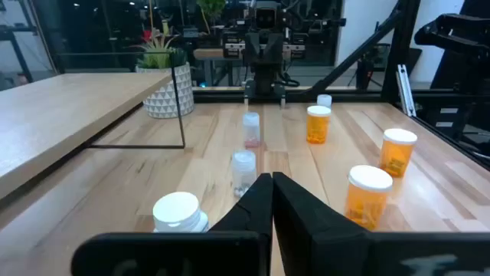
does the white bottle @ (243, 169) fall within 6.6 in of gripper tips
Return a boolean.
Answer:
False
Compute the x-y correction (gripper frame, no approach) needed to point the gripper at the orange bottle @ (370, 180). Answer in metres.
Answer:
Right by 0.124 m, then down by 0.078 m.
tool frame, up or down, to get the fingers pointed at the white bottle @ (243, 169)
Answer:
Down.
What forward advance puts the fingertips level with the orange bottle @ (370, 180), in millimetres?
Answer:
143 mm.
